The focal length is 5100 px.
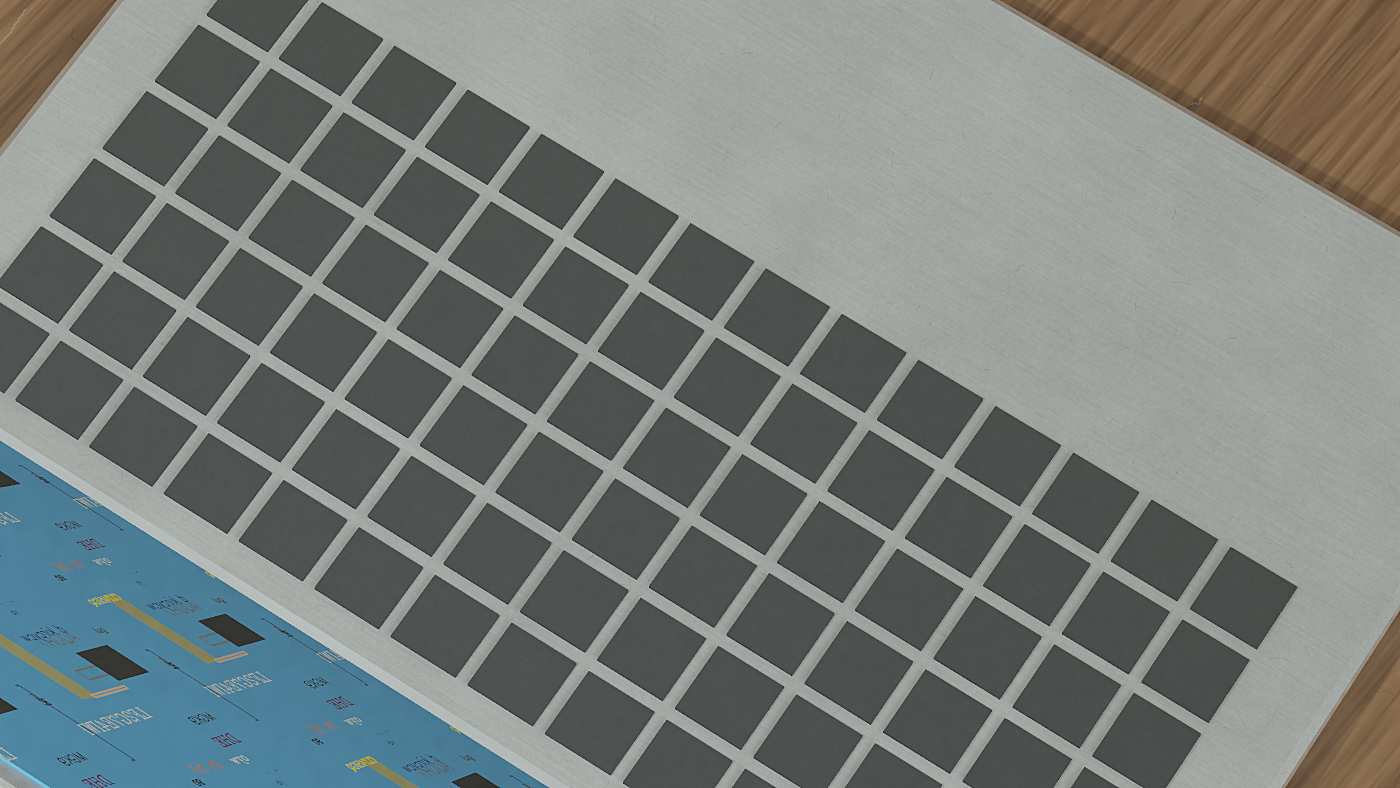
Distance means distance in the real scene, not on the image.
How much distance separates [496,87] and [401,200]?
0.110ft

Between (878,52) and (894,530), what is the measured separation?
0.11m

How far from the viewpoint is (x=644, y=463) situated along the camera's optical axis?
1.06m

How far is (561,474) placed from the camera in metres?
1.05

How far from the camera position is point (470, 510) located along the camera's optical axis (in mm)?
1053

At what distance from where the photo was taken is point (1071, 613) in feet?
3.42

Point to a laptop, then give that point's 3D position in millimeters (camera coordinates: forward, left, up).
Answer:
[673,407], at (1062, 6, -3)

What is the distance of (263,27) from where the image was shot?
3.592 ft

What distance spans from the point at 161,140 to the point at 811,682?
0.602ft

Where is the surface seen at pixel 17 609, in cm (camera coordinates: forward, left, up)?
(95.2, 12.7, -4.0)

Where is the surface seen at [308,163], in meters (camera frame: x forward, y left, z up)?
(1.082, 0.083, 0.049)

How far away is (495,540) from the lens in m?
1.05

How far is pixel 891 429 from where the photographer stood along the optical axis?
3.476 ft

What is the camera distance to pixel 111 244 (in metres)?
1.07

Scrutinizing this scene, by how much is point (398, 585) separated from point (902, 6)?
0.17m
